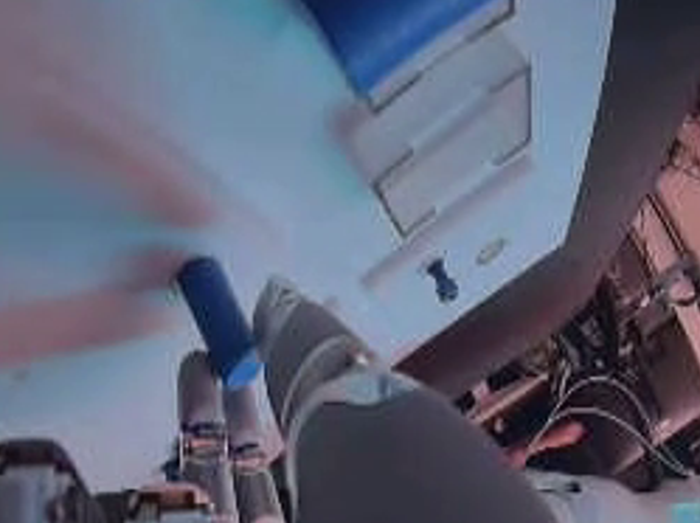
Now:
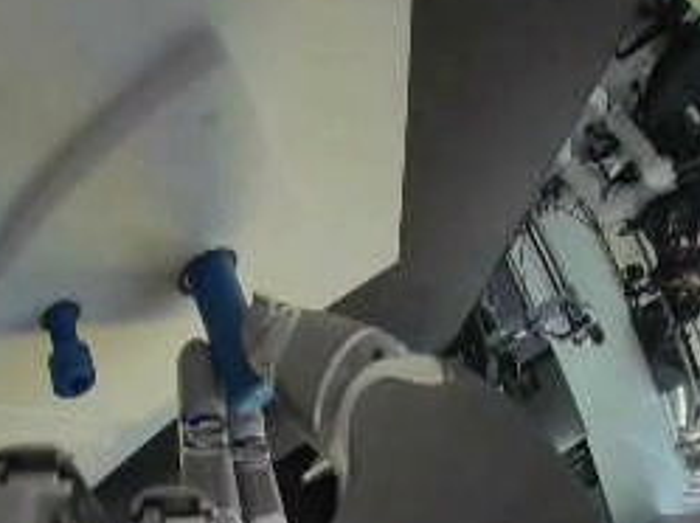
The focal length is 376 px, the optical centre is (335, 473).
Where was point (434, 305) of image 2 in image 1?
[578, 273]
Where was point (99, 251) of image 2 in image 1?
[459, 237]
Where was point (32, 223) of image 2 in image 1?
[446, 221]
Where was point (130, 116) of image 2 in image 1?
[492, 184]
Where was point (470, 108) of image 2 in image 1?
[609, 158]
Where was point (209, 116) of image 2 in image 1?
[514, 185]
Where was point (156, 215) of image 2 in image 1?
[483, 223]
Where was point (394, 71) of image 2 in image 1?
[578, 154]
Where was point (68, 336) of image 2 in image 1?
[441, 274]
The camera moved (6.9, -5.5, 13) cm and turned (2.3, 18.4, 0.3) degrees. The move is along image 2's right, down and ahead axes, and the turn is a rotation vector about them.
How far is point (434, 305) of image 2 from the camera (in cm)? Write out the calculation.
In image 1: (578, 273)
Lens distortion: too large to triangulate
Depth by eye ≈ 35.1 cm
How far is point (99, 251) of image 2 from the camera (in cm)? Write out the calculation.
In image 1: (459, 237)
Lens distortion: too large to triangulate
Depth by eye ≈ 8.3 cm
